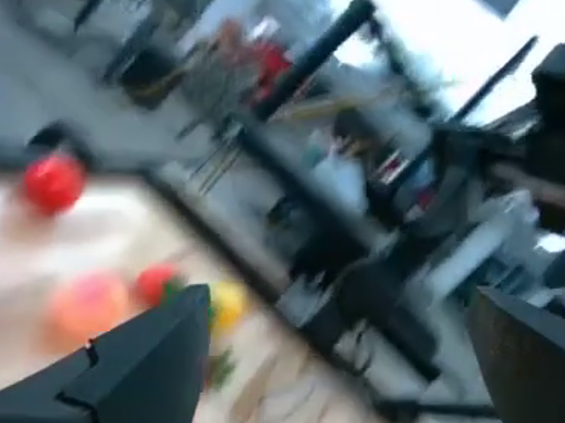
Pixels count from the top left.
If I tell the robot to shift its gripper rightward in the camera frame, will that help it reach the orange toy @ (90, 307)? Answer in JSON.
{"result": "no"}
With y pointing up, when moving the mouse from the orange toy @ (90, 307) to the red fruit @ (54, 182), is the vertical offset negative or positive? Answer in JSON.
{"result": "positive"}
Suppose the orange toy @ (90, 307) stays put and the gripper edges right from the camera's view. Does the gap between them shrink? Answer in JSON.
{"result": "no"}
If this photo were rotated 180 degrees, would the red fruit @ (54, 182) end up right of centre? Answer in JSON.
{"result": "yes"}
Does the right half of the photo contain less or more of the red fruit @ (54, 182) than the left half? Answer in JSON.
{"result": "less"}
